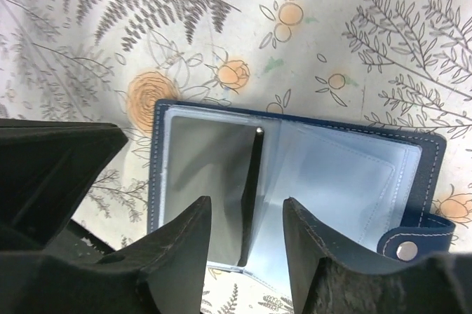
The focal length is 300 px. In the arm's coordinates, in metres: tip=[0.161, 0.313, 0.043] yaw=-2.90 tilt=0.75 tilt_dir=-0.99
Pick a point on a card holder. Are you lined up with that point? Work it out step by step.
Card holder: pixel (358, 171)
Spot straight below the gripper: (262, 189)
Error right in the picture ≈ 0.052 m
Error up in the picture ≈ 0.014 m
Picture right, in the arm's axes = (cos(yaw), sin(yaw)) = (cos(-2.90), sin(-2.90)) = (-0.971, -0.239)
Picture up, in the arm's axes = (-sin(yaw), cos(yaw)) = (0.239, -0.971)
Move = error right * picture right + error up * picture up = 0.052 * (-0.971, -0.239) + 0.014 * (0.239, -0.971) = (-0.047, -0.026) m
Goal = tip + move = (0.161, 0.313) + (-0.047, -0.026) = (0.114, 0.287) m
Distance to move = sqrt((-0.047)^2 + (-0.026)^2) = 0.054 m
Lined up (within 0.02 m)? 0.054 >= 0.02, so no
